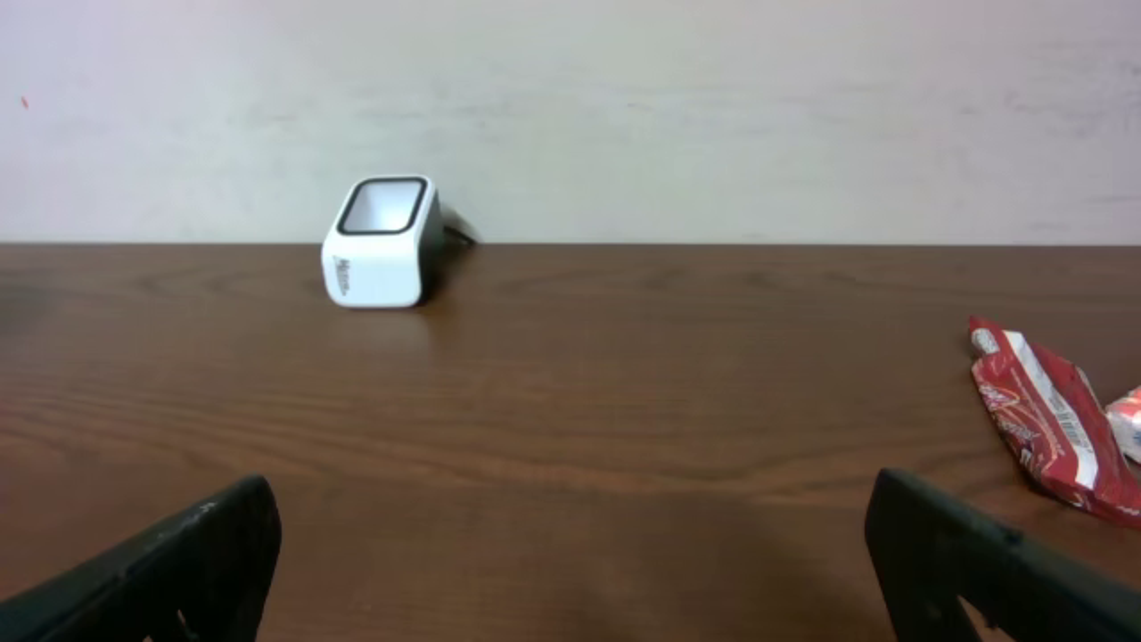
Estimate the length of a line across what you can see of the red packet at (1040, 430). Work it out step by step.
Real size ≈ 6.0 cm
Edge pixels: (1009, 448), (1096, 400)
Size in pixels = √((1096 - 1009)² + (448 - 400)²) = 99 px
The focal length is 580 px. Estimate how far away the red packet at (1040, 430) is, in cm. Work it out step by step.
Depth = focal length × real size / size in pixels = 580 × 6.0 / 99 = 35.2 cm
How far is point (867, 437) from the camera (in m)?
0.35
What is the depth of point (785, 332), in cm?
45.9
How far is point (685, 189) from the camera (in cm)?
58.6
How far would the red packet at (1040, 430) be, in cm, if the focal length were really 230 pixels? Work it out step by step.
Depth = focal length × real size / size in pixels = 230 × 6.0 / 99 = 13.9 cm
